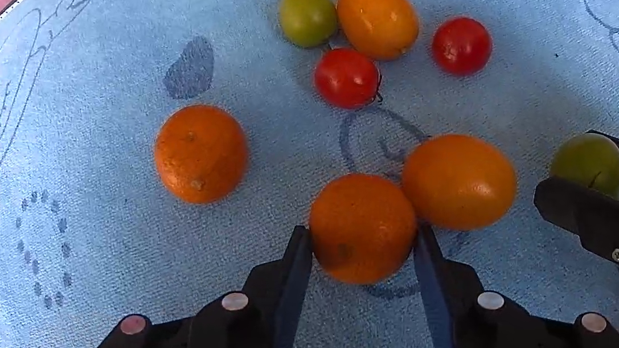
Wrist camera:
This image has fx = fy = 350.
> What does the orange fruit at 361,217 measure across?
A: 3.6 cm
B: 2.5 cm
A
